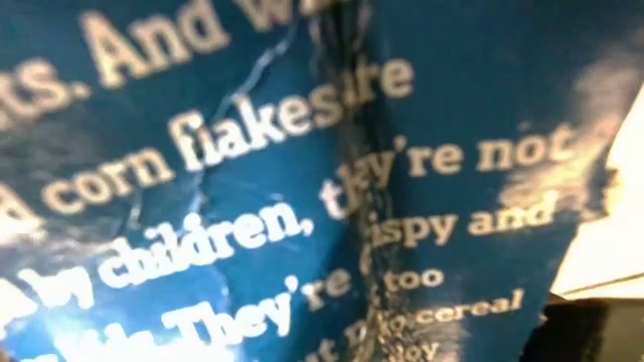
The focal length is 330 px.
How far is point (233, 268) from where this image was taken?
0.167ft

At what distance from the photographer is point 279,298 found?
0.05 meters

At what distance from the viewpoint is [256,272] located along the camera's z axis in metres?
0.05

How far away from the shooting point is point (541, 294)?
5.9 centimetres

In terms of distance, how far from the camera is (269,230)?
0.05m

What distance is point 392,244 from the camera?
0.190 feet

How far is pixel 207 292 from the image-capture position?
52 millimetres

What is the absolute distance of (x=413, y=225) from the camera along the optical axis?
0.181 feet
